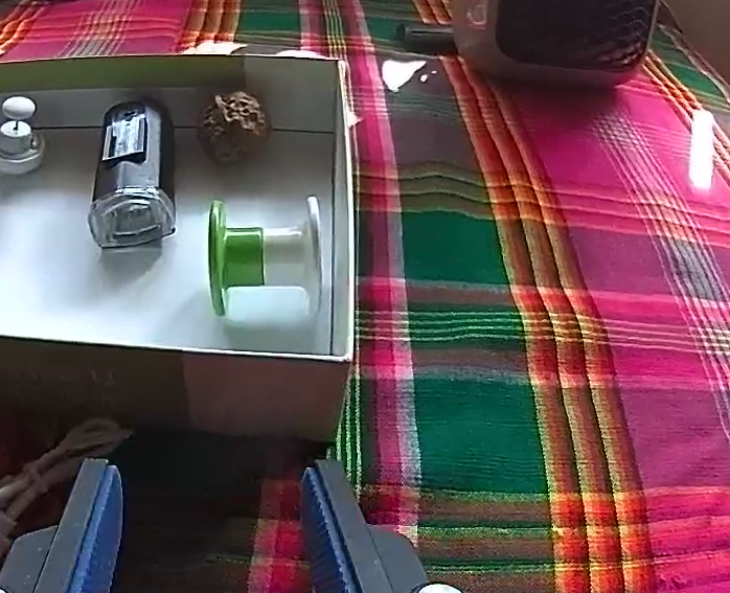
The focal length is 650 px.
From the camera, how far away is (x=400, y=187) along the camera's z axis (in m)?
0.244

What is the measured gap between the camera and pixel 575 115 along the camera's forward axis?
12.16 inches

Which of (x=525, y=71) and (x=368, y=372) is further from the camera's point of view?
(x=525, y=71)

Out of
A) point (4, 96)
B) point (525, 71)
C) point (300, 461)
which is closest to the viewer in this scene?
point (300, 461)

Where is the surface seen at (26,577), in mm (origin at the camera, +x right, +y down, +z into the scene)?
(-45, 40, 74)

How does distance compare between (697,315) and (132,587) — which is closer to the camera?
(132,587)

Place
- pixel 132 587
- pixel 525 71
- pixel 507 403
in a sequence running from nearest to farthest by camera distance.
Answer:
pixel 132 587 → pixel 507 403 → pixel 525 71

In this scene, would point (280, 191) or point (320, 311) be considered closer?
point (320, 311)

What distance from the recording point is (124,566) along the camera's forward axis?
0.134 metres

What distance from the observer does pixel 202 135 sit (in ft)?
0.752

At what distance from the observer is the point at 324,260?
0.690 feet

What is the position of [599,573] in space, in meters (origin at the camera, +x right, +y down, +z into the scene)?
(0.064, 0.069, 0.148)

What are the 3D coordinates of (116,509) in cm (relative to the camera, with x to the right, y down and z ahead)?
(-4.3, 3.8, 10.3)

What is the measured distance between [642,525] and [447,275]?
0.102 m

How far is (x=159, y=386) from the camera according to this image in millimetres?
144

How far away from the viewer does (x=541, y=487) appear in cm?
16.4

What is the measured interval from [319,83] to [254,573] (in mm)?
182

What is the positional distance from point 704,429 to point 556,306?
0.065 metres

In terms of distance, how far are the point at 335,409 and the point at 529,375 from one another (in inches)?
2.65

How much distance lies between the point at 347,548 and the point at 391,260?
135 millimetres

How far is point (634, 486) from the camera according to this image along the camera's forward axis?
0.167m

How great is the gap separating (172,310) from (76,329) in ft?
0.098

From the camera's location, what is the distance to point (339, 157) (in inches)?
8.66
